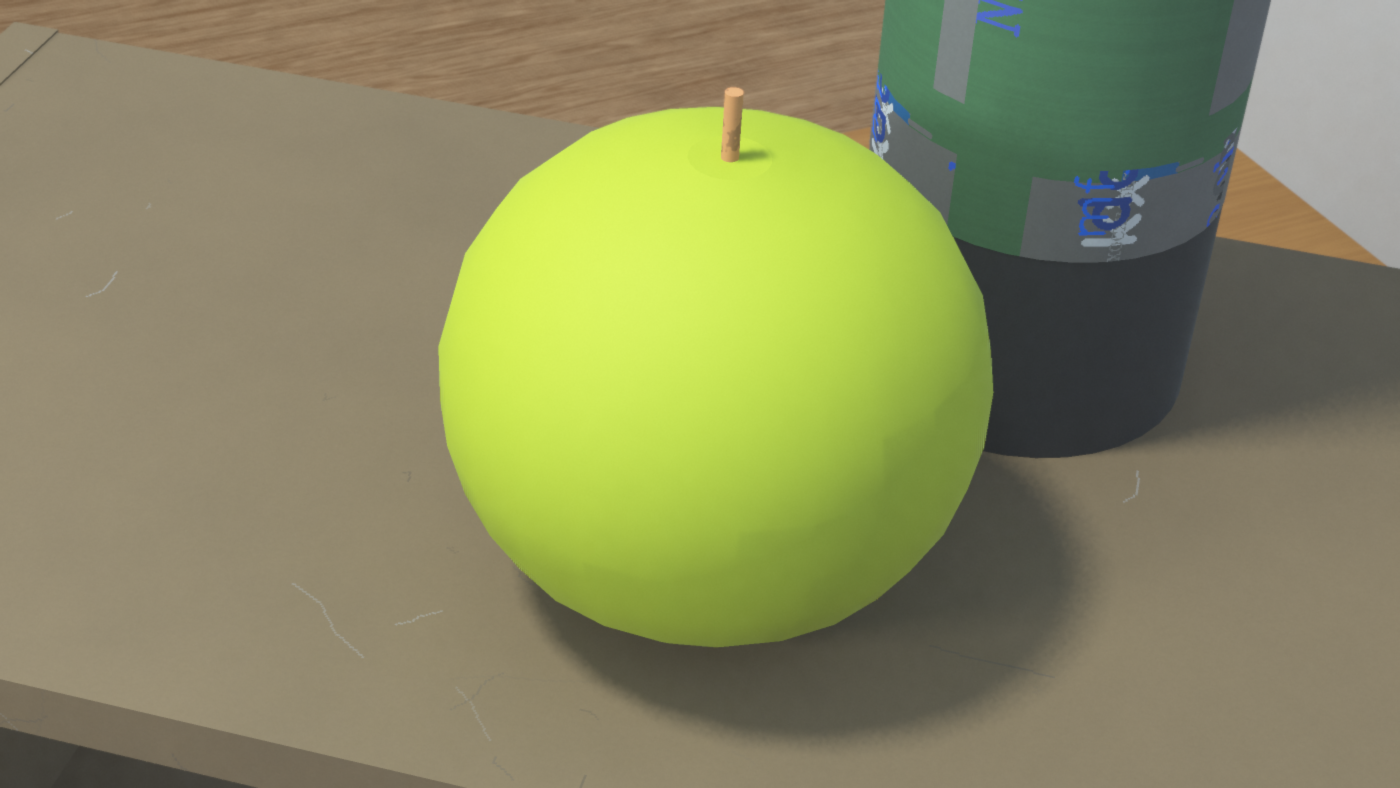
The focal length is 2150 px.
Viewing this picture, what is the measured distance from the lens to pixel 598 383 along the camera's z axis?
0.279 meters

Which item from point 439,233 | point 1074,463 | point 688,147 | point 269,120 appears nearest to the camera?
point 688,147

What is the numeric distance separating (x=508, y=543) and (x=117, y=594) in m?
0.067

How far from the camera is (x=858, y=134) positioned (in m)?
1.185

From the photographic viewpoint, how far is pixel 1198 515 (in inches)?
13.94

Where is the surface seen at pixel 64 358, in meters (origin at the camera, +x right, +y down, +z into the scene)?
(-0.110, -0.006, 0.373)

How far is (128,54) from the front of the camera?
458mm

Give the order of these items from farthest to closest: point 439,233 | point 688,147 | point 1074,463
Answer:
point 439,233 > point 1074,463 > point 688,147

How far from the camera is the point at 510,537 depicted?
0.984 feet

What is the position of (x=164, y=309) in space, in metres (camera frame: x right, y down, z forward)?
(-0.096, -0.015, 0.386)

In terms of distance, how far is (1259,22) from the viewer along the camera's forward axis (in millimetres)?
330

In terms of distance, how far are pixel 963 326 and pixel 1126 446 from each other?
0.082 m

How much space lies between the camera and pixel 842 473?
28.2 centimetres

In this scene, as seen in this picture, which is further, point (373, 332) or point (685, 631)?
point (373, 332)

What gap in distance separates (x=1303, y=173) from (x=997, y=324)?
85.2cm

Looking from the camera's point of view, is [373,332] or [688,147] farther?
[373,332]

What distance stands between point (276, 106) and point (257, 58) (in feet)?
7.637

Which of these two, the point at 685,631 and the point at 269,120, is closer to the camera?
the point at 685,631

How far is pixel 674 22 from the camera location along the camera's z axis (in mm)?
2826

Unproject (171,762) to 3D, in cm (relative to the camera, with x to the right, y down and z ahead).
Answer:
(-7.7, 5.4, 31.3)

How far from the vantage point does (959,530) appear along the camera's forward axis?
0.348m

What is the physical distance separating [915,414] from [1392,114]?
0.863 metres

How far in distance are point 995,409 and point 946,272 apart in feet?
0.222
